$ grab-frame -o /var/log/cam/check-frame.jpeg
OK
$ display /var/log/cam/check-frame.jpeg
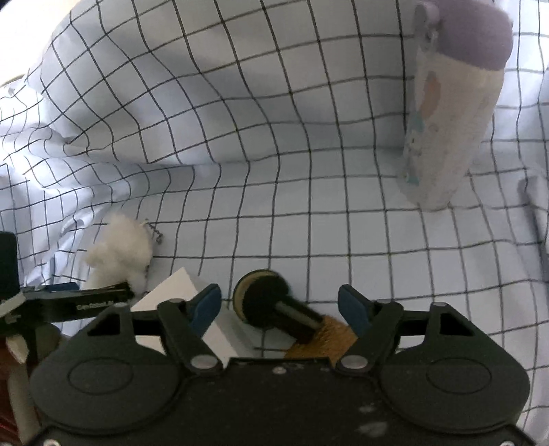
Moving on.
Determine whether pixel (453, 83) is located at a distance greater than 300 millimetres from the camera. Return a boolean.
false
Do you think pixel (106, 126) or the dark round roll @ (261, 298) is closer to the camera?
dark round roll @ (261, 298)
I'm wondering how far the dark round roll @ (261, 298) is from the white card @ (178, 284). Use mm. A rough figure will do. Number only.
67
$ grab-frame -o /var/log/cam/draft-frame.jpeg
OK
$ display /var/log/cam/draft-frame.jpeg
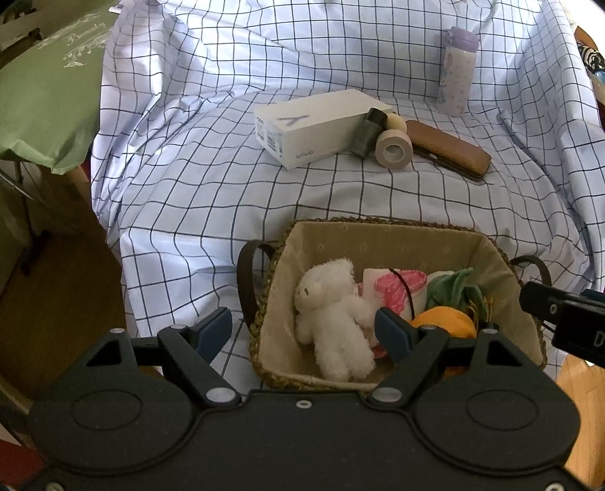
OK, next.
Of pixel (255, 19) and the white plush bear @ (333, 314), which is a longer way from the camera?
pixel (255, 19)
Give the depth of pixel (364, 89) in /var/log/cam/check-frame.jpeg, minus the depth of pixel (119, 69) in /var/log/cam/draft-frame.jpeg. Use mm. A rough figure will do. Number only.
-96
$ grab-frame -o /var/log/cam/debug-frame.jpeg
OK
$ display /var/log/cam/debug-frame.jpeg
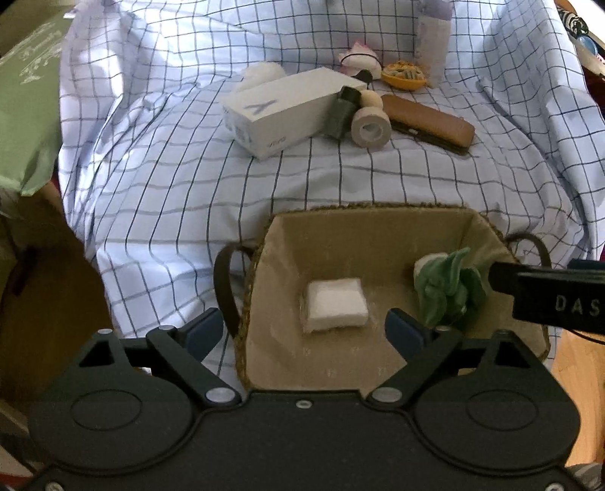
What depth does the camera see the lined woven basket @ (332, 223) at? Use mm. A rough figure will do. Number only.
274
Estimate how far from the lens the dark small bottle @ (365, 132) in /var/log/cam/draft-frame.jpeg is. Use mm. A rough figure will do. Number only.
337
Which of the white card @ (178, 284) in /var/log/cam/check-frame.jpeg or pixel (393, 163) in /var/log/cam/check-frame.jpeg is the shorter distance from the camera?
white card @ (178, 284) in /var/log/cam/check-frame.jpeg
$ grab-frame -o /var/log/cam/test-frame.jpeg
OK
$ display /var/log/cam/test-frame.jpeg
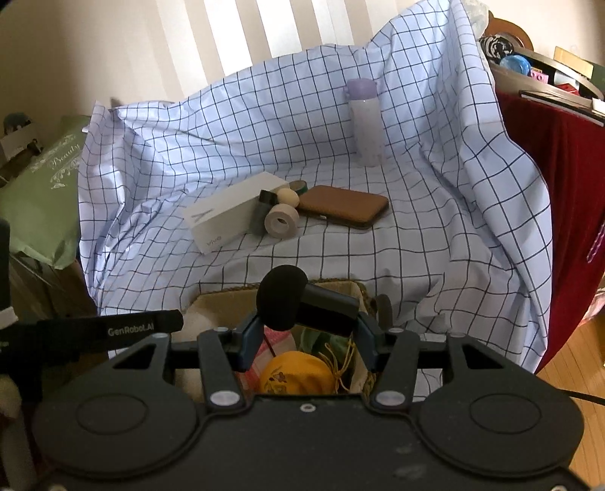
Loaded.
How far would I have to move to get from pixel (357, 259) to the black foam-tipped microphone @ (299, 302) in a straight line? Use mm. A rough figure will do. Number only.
239
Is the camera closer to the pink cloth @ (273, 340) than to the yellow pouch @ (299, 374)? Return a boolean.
false
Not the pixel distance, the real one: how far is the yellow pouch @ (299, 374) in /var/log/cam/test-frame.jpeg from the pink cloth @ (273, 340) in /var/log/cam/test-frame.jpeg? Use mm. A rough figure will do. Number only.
66
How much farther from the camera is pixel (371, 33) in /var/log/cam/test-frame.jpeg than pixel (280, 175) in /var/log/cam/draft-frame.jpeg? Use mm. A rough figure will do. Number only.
184
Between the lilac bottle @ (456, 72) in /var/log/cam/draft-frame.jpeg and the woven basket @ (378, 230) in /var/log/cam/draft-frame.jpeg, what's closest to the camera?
woven basket
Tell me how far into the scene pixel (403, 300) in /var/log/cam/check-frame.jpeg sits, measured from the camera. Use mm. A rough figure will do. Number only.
201
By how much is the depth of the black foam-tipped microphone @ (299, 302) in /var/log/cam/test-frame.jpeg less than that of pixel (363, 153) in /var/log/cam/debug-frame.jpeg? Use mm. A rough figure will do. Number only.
173
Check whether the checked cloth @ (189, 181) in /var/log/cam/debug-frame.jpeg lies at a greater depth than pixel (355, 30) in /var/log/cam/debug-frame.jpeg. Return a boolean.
false
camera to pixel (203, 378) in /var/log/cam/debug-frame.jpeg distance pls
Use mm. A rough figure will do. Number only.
64
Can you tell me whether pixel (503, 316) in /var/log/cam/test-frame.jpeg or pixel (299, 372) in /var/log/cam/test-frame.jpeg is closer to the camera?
pixel (299, 372) in /var/log/cam/test-frame.jpeg
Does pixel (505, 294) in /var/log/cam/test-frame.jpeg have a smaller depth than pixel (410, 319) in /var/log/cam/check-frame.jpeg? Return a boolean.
false
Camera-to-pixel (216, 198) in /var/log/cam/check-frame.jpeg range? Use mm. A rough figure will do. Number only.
295
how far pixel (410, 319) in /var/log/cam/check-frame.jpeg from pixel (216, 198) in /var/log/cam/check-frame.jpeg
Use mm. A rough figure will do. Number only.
258
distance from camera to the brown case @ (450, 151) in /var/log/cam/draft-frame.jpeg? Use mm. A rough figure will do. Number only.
338
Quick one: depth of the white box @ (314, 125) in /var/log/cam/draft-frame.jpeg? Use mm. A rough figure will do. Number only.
316
